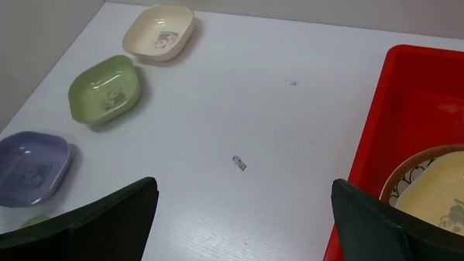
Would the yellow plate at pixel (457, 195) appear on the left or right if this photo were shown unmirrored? right
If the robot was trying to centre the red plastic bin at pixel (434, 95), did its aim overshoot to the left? yes
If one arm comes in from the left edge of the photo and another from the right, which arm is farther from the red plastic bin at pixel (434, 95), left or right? left
